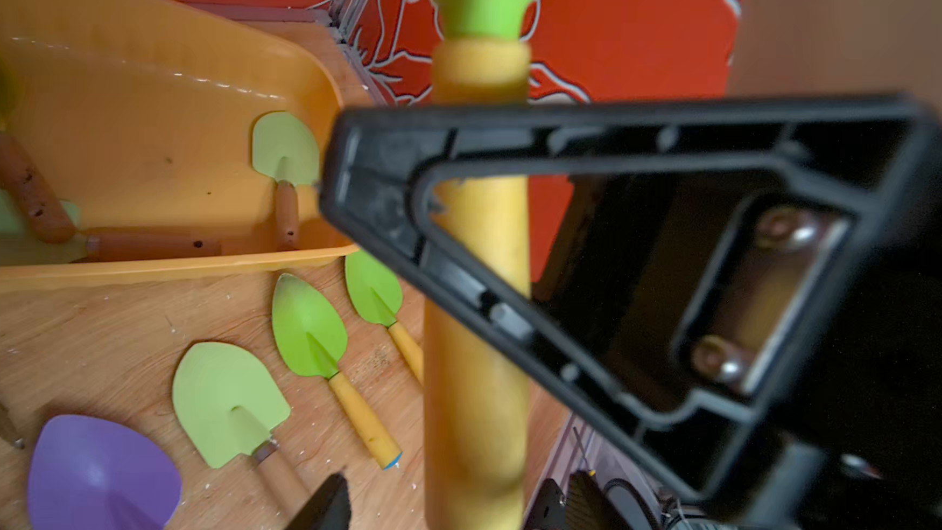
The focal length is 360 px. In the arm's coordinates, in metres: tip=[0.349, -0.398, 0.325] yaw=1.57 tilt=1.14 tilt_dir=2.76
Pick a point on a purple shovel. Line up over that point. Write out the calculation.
Purple shovel: pixel (102, 475)
Spot straight below the gripper: (455, 489)
Offset right in the picture ~ -0.086 m
Offset up in the picture ~ 0.017 m
Picture right, in the arm's axes = (cos(yaw), sin(yaw)) = (cos(1.57), sin(1.57)) = (0.001, 1.000)
Picture up, in the arm's axes = (-sin(yaw), cos(yaw)) = (-1.000, 0.001)
Move = offset right * picture right + offset up * picture up = -0.086 * (0.001, 1.000) + 0.017 * (-1.000, 0.001) = (-0.017, -0.086) m
Target = tip + move = (0.349, -0.398) + (-0.017, -0.086) = (0.332, -0.484) m
Length of the move = sqrt((-0.017)**2 + (-0.086)**2) = 0.088 m
Lined up before the move (within 0.02 m)? 0.088 >= 0.02, so no
